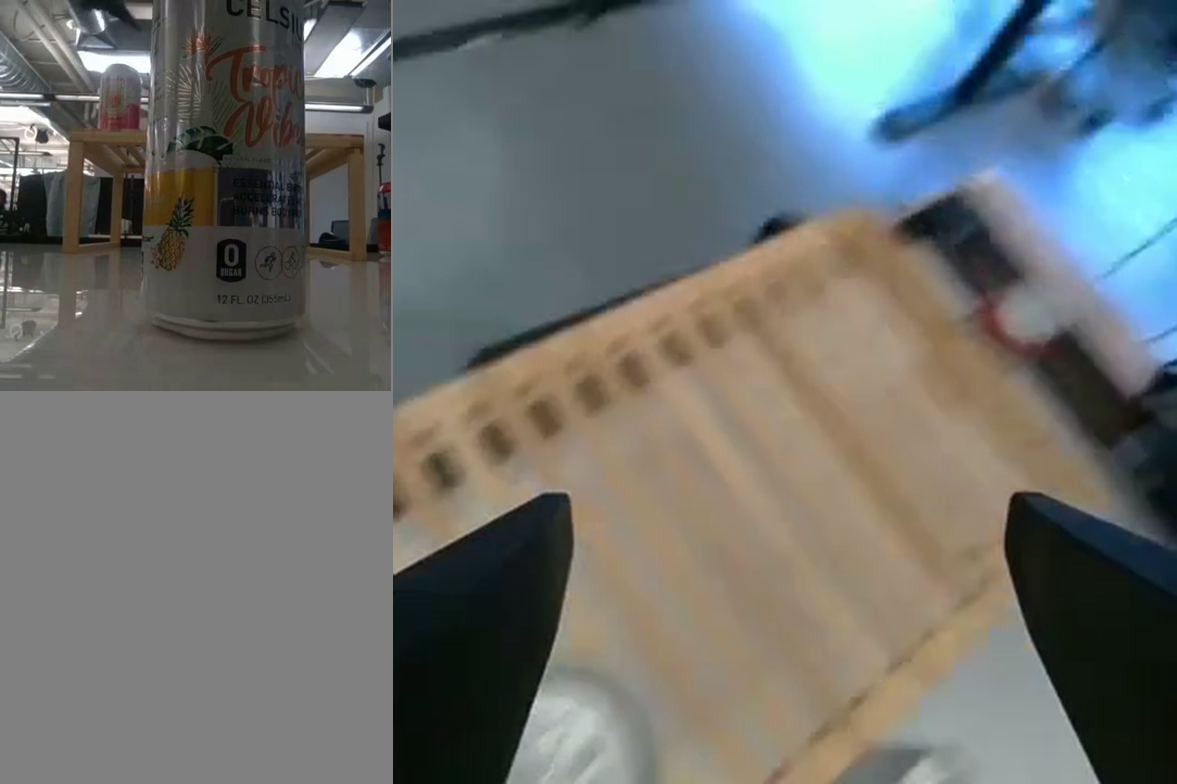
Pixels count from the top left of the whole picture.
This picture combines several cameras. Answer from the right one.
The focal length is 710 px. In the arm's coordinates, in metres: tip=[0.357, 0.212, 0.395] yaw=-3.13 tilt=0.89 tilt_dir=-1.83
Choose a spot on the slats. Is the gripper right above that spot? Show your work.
Slats: pixel (733, 480)
Where the gripper would land: (573, 685)
Gap right in the image ≈ 0.072 m
Gap up in the image ≈ 0.102 m
Image right, in the arm's axes = (cos(yaw), sin(yaw)) = (cos(-3.13), sin(-3.13)) = (-1.000, -0.012)
Image up, in the arm's axes = (-sin(yaw), cos(yaw)) = (0.012, -1.000)
Move = gap right * image right + gap up * image up = 0.072 * (-1.000, -0.012) + 0.102 * (0.012, -1.000) = (-0.071, -0.103) m
New position = tip + move = (0.357, 0.212) + (-0.071, -0.103) = (0.286, 0.109) m
Length of the move = sqrt((-0.071)^2 + (-0.103)^2) = 0.125 m
Lined up (within 0.02 m)? 0.125 >= 0.02, so no
